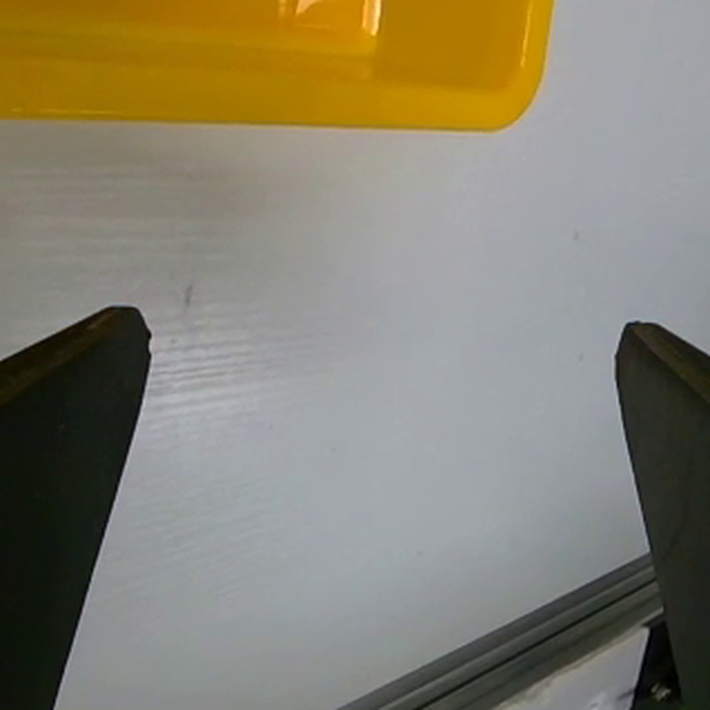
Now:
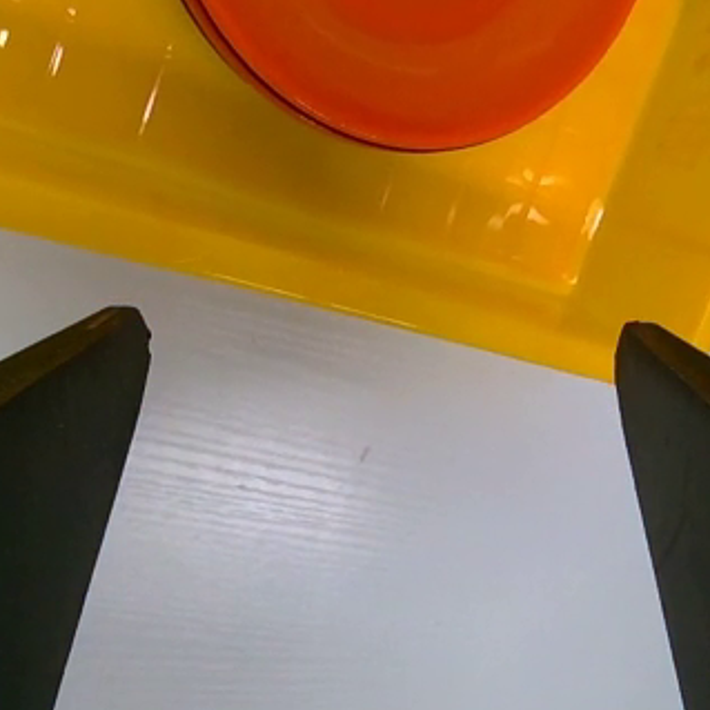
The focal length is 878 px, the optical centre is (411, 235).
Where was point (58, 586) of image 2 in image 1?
on the gripper
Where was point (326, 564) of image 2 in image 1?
[184, 428]
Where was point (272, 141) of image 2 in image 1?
out of view
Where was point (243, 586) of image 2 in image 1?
hidden
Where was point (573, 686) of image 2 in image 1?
[491, 465]
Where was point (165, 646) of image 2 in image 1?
hidden
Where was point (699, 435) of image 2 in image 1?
on the gripper
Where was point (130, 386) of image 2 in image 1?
on the gripper
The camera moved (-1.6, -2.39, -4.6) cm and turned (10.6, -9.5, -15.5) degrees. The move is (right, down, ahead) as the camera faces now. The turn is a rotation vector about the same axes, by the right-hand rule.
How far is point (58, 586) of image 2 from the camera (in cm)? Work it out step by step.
Match in image 1: it moves with the camera, so can't triangulate
Depth ≈ 11.6 cm
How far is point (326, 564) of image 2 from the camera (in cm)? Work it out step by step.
Match in image 1: (184, 428)
Lens distortion: small
Without the rotation = (184, 428) rotated by (-10.6, 9.5, 15.5) degrees = (259, 545)
Disparity in x = 259 - 326 = -67 px
Pixels from centre = 259 - 411 = -152 px
Depth = (focal length · move right - pixels from centre · move ahead) / disparity = (878 · (-1.6) - (-152) · (-4.6)) / (-67) = (-1404.8 - 699.2) / (-67) = -2104 / (-67) = 31.4 cm
